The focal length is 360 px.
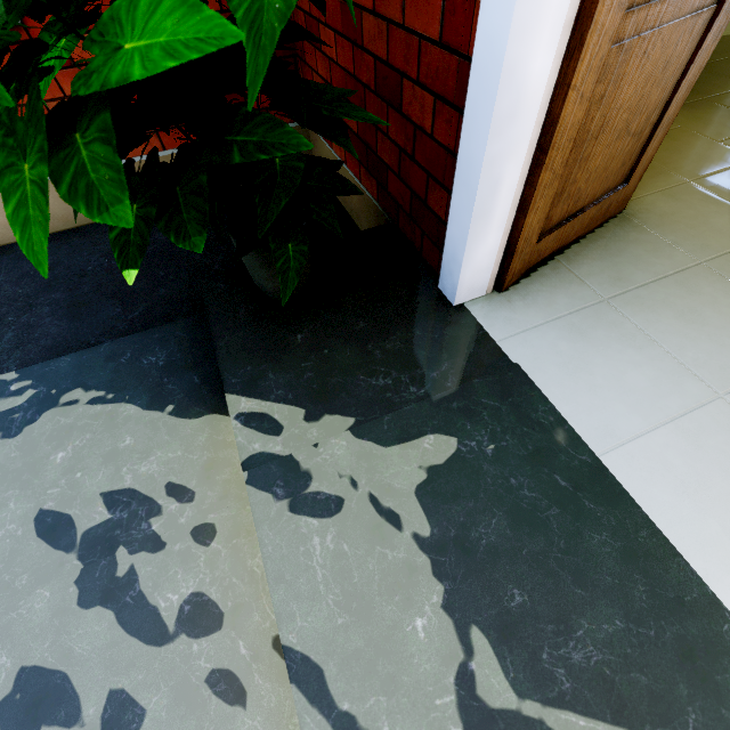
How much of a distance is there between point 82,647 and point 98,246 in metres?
2.36

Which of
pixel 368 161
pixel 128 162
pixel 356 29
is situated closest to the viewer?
pixel 128 162

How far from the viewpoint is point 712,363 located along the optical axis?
1.27 metres

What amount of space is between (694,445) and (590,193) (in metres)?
1.03

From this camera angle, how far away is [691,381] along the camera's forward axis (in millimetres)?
1232

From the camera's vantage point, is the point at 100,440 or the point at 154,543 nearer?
the point at 154,543

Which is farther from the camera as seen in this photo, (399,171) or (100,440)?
(399,171)

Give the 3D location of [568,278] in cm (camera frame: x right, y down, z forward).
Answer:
(87, -37, 156)

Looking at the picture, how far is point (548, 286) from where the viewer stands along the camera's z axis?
5.03ft

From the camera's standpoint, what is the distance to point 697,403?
46.6 inches

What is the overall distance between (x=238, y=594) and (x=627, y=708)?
3.26ft

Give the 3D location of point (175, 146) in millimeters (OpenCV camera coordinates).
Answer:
(-1300, -1495, 2498)

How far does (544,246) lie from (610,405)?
27.3 inches

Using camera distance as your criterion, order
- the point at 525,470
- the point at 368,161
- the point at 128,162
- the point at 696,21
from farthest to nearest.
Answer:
the point at 368,161 > the point at 696,21 > the point at 525,470 > the point at 128,162

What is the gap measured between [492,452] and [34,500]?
159 centimetres

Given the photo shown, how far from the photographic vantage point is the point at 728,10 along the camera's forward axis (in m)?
1.22

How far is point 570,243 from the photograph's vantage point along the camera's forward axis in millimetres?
1666

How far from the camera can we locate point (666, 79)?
1.29m

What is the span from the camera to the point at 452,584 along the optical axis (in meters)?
0.92

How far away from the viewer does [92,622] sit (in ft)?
3.53

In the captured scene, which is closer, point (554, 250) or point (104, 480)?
point (104, 480)

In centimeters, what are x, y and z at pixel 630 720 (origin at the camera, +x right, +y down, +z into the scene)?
(55, 74, 76)

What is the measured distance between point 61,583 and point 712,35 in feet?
9.24
